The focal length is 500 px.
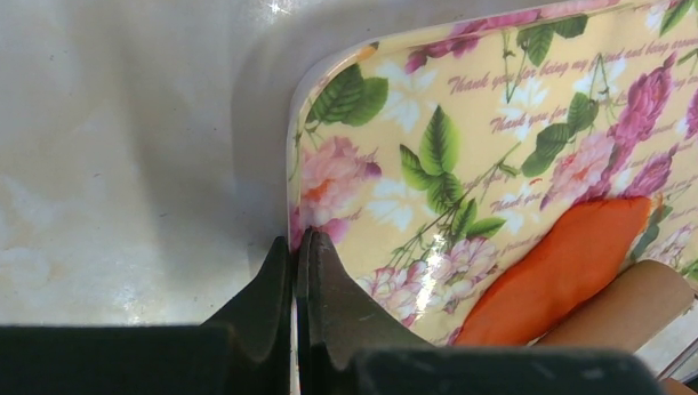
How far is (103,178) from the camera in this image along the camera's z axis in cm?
11.2

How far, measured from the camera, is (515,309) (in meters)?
0.229

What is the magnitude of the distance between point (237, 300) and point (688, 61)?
0.202m

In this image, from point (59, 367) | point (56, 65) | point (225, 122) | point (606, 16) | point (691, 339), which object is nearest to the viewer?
point (59, 367)

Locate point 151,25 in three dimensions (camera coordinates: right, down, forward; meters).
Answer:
(-0.042, -0.037, 0.100)

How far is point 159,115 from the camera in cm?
11.1

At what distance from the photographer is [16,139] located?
0.322 ft

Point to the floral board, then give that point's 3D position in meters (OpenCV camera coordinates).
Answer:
[497,125], at (0.048, -0.024, 0.165)

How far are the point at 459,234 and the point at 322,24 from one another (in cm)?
9.8

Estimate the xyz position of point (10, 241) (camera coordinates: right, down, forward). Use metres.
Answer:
(-0.079, 0.010, 0.109)

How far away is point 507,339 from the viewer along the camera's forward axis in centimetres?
24.0

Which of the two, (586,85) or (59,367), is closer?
(59,367)

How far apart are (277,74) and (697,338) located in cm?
46.5

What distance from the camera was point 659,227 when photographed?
27.1cm

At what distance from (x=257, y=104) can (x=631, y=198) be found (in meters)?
0.191

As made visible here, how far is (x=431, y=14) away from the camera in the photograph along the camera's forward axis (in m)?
0.135

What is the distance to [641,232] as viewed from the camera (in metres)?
0.258

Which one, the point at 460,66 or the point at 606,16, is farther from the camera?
the point at 606,16
